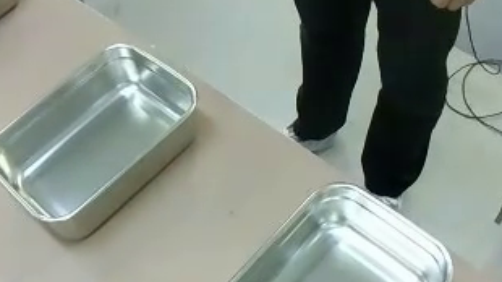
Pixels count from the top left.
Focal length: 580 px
Operator: Which side, right or left, should the arm veer to avoid clipping the stainless-steel tray at (75,159)?
Robot: right
Operator: With the camera held level facing north, which way from centre lies the stainless-steel tray at (75,159), west or east?
Robot: west
